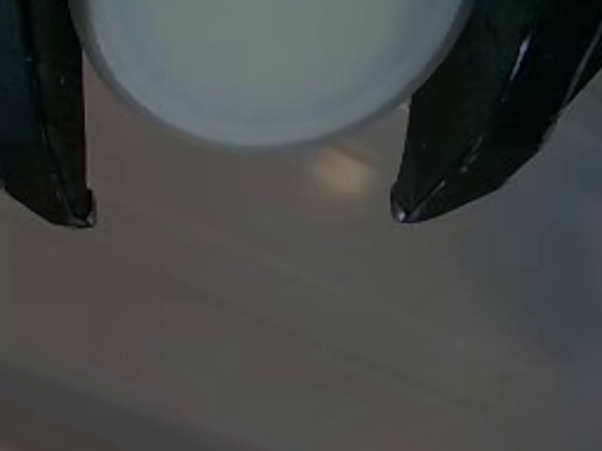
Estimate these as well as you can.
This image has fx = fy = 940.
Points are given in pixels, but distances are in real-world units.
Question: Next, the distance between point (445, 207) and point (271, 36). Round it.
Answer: 3 cm.

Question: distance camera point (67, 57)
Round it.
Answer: 8 cm.

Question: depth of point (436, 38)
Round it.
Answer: 8 cm.

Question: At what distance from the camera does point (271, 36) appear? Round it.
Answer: 8 cm.

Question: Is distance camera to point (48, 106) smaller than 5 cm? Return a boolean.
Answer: False

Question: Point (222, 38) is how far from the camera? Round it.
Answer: 8 cm.

